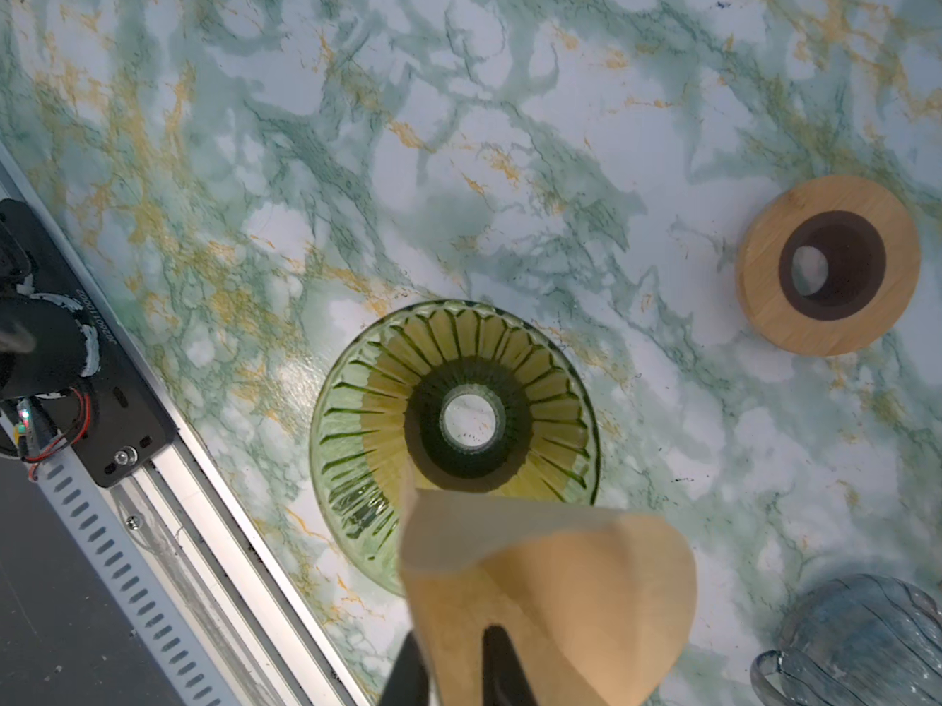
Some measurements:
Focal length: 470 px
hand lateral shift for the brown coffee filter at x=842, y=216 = 23.0 cm to the right
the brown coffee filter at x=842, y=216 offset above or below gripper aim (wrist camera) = 4.5 cm up
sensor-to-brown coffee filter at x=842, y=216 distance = 27.9 cm
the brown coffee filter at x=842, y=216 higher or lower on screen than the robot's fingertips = higher
